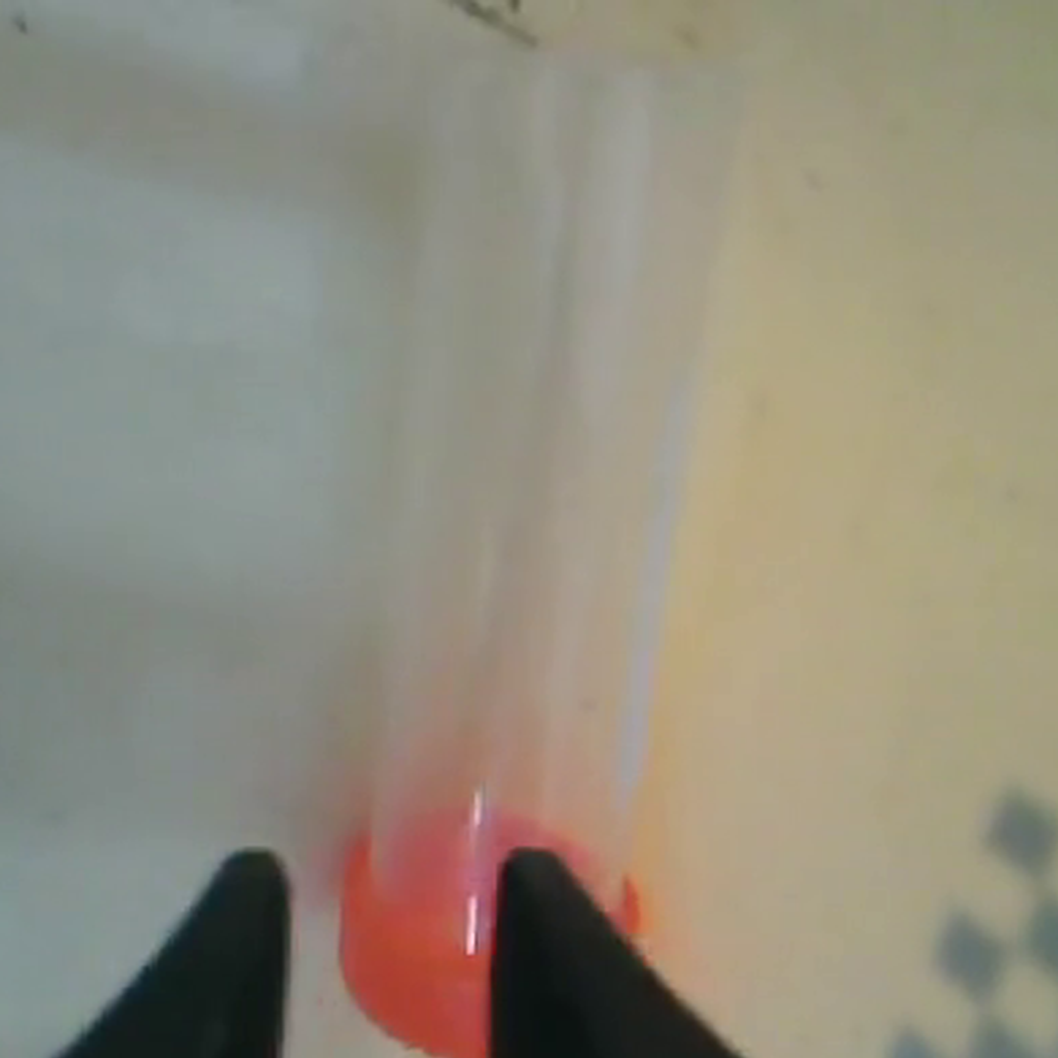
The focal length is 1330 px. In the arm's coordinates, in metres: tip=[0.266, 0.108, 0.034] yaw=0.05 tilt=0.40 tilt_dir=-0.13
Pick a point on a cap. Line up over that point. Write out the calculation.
Cap: pixel (416, 972)
Going straight down, the gripper lands at: (272, 750)
Error right in the image ≈ 0.010 m
Error up in the image ≈ -0.021 m
Image right, in the arm's axes = (cos(yaw), sin(yaw)) = (cos(0.05), sin(0.05)) = (0.999, 0.050)
Image up, in the arm's axes = (-sin(yaw), cos(yaw)) = (-0.050, 0.999)
Move = error right * image right + error up * image up = 0.010 * (0.999, 0.050) + (-0.021) * (-0.050, 0.999) = (0.011, -0.020) m
Target = tip + move = (0.266, 0.108) + (0.011, -0.020) = (0.277, 0.088) m
Distance to move = sqrt(0.011^2 + (-0.020)^2) = 0.023 m
Lined up to begin with (within 0.02 m)? 0.023 >= 0.02, so no
